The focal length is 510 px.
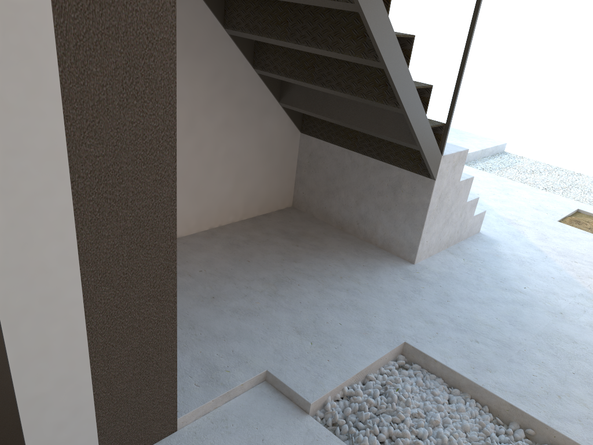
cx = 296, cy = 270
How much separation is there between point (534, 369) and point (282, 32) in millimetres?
2113

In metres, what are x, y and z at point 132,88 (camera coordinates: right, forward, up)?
(-0.41, 1.29, 0.46)

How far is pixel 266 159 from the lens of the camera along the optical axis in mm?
3608

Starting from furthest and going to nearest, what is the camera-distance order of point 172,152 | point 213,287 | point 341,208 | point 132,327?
point 341,208, point 213,287, point 132,327, point 172,152

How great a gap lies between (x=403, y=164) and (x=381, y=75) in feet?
2.48

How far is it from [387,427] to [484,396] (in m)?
0.53

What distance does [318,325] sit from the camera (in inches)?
104

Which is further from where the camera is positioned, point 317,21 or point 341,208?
point 341,208

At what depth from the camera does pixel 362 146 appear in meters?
3.38

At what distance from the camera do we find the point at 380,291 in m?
3.01

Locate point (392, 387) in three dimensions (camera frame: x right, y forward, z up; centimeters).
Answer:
(45, 240, -55)

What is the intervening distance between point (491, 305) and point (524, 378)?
0.65m

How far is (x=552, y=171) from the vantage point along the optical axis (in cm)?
628

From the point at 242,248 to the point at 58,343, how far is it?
1.91 m

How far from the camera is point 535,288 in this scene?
3263 mm

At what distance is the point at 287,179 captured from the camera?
152 inches

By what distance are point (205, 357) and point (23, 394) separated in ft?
3.12

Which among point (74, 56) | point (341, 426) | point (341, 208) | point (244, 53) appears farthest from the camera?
point (341, 208)

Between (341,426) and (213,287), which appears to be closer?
(341,426)

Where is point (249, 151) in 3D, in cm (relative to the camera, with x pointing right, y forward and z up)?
(-32, 346, 81)

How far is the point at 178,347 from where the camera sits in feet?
7.71

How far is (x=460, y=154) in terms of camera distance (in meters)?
3.19

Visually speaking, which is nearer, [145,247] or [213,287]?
[145,247]
